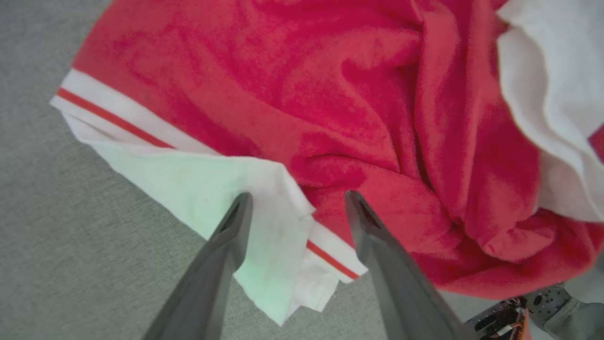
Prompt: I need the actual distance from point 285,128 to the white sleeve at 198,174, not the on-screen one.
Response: Around 48 mm.

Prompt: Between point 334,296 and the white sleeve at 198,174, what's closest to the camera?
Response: The white sleeve at 198,174.

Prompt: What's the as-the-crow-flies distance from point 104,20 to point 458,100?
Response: Around 186 mm.

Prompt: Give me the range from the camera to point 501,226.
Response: Around 118 mm.

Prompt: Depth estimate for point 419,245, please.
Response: Around 134 mm.

